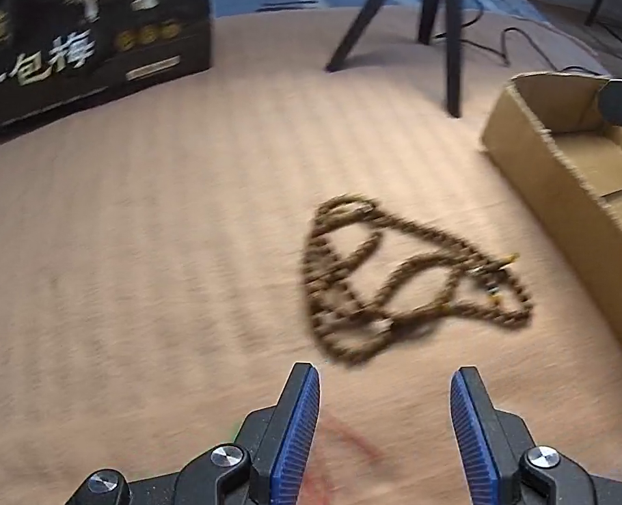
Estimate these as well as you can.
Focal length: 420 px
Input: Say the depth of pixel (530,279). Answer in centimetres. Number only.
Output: 23.4
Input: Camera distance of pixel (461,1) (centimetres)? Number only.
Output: 28.5
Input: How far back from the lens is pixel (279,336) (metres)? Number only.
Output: 0.211
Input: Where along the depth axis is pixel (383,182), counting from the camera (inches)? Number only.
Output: 10.9
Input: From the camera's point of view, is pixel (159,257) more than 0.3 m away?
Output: No.
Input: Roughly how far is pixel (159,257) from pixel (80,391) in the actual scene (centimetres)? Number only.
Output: 9.0
